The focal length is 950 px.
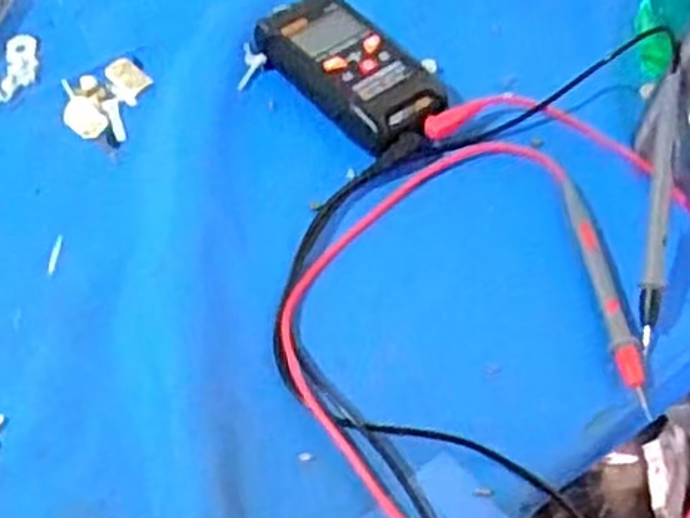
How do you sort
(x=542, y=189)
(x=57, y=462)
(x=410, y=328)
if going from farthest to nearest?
(x=542, y=189) > (x=410, y=328) > (x=57, y=462)

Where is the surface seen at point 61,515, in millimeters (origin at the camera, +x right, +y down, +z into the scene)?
(-123, 111, 405)

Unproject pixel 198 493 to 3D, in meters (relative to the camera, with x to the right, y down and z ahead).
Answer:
(-0.064, 0.102, 0.410)

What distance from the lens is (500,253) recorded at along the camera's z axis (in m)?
0.512

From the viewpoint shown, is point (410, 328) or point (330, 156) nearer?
point (410, 328)

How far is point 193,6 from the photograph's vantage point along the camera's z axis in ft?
1.947

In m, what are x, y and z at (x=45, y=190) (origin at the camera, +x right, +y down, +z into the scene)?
(-0.160, -0.036, 0.506)

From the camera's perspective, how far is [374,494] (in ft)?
1.371

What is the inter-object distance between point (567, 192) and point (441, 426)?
16.0 centimetres

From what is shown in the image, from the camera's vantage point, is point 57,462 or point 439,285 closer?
point 57,462

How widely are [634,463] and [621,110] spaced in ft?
2.038

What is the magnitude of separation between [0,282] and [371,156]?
20.6 cm

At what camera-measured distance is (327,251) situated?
0.497 m

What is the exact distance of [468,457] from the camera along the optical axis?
0.435 metres

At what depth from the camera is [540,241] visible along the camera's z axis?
0.513 meters

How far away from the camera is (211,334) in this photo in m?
0.457

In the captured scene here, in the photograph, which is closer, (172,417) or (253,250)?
(172,417)

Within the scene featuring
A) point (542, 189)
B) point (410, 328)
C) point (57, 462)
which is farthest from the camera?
point (542, 189)

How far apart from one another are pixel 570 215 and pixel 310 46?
174 mm

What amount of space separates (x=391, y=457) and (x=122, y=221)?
0.188m

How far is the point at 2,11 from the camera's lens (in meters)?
0.565

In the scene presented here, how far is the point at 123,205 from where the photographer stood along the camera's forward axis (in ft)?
1.654

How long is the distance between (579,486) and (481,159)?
644 millimetres
